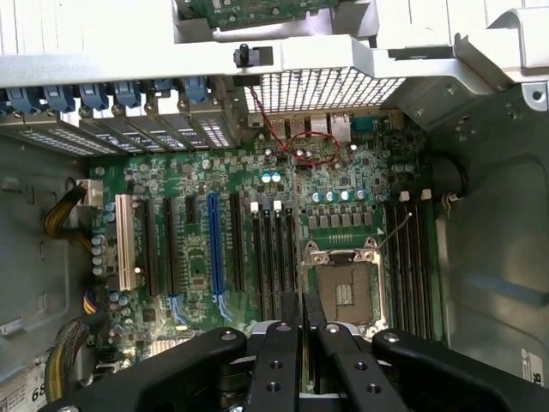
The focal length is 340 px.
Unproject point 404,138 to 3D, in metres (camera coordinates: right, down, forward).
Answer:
(0.125, -0.068, 0.322)

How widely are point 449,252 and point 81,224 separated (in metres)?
0.339

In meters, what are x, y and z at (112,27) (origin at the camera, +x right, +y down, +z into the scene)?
(-0.164, -0.185, 0.340)

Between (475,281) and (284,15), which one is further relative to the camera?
(284,15)

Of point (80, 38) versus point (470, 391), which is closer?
point (470, 391)

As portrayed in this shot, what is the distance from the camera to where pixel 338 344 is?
0.100m

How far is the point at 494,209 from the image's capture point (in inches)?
9.23

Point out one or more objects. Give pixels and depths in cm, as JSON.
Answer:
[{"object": "perforated metal grille", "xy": [318, 90], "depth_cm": 24.1}]

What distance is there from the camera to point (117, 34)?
34.0 centimetres

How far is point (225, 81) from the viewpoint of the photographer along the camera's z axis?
0.698ft

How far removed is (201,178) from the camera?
1.048ft

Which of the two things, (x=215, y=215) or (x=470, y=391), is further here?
(x=215, y=215)

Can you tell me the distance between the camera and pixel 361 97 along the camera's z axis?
0.262 meters

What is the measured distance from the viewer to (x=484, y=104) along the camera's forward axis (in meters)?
0.213

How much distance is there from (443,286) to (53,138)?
1.148 ft

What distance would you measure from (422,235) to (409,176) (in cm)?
5.7

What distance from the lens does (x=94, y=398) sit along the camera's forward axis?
73 millimetres

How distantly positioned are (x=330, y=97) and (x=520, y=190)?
0.458ft
